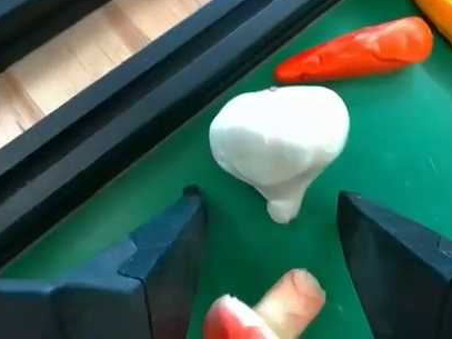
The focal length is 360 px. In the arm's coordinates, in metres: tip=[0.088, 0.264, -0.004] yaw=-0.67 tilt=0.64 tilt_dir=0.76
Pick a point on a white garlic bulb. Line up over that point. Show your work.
White garlic bulb: pixel (279, 145)
Where the gripper would land: (273, 205)
Error right in the image ≈ -0.003 m
Error up in the image ≈ 0.013 m
Image right, in the arm's axes = (cos(yaw), sin(yaw)) = (cos(-0.67), sin(-0.67)) = (0.784, -0.621)
Image up, in the arm's axes = (-sin(yaw), cos(yaw)) = (0.621, 0.784)
Move = error right × image right + error up × image up = -0.003 × (0.784, -0.621) + 0.013 × (0.621, 0.784) = (0.006, 0.012) m
New position = tip + move = (0.088, 0.264) + (0.006, 0.012) = (0.094, 0.276) m
Length of the move = √(0.006² + 0.012²) = 0.013 m
Lined up before moving (within 0.02 m)? 0.013 < 0.02, so yes
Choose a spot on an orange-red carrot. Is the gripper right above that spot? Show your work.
Orange-red carrot: pixel (360, 49)
Where the gripper would land: (273, 205)
Error right in the image ≈ 0.029 m
Error up in the image ≈ 0.049 m
Image right, in the arm's axes = (cos(yaw), sin(yaw)) = (cos(-0.67), sin(-0.67)) = (0.784, -0.621)
Image up, in the arm's axes = (-sin(yaw), cos(yaw)) = (0.621, 0.784)
Move = error right × image right + error up × image up = 0.029 × (0.784, -0.621) + 0.049 × (0.621, 0.784) = (0.053, 0.020) m
New position = tip + move = (0.088, 0.264) + (0.053, 0.020) = (0.141, 0.284) m
Length of the move = √(0.053² + 0.020²) = 0.057 m
Lined up (within 0.02 m)? 0.057 ≥ 0.02, so no
